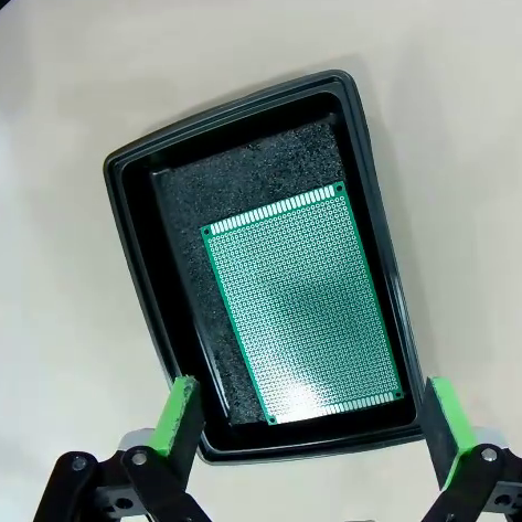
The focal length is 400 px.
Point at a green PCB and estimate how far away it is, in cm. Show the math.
Pixel: (301, 305)
Endpoints: (271, 205), (336, 413)
Size in pixels = √((336 − 271)² + (413 − 205)²) = 218 px
True size ≈ 12.2 cm
Distance from the camera = focal length × true size / size in pixels = 400 × 12.2 / 218 = 22.4 cm
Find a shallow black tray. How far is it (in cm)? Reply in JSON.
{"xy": [140, 258], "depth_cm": 20.4}
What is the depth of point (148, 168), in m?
0.20
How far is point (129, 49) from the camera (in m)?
0.21
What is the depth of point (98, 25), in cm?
21.0
